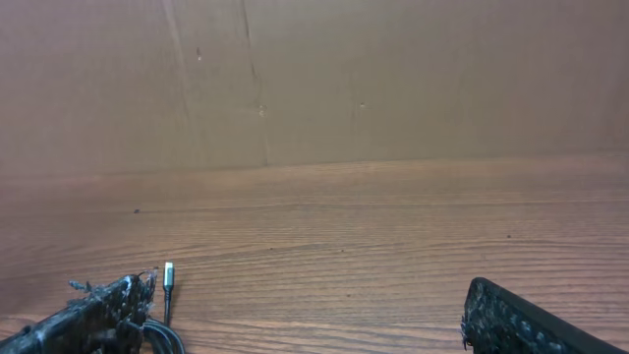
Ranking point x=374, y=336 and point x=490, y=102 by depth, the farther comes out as point x=490, y=102.
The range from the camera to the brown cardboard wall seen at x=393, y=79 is 563 mm.
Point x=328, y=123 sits 609 mm from the camera.
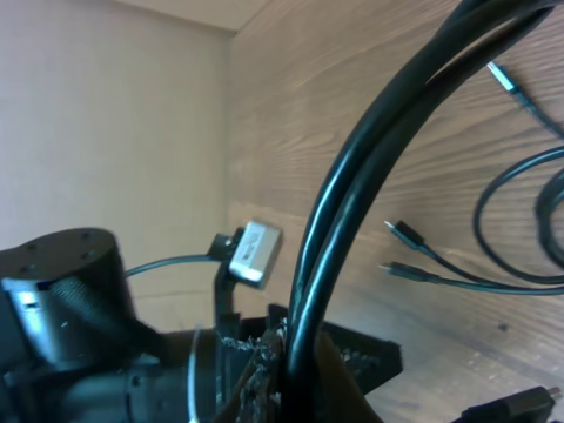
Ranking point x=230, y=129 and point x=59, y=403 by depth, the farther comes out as point x=230, y=129.
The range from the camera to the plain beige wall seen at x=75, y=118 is 802 mm.
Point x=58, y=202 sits 807 mm from the camera.
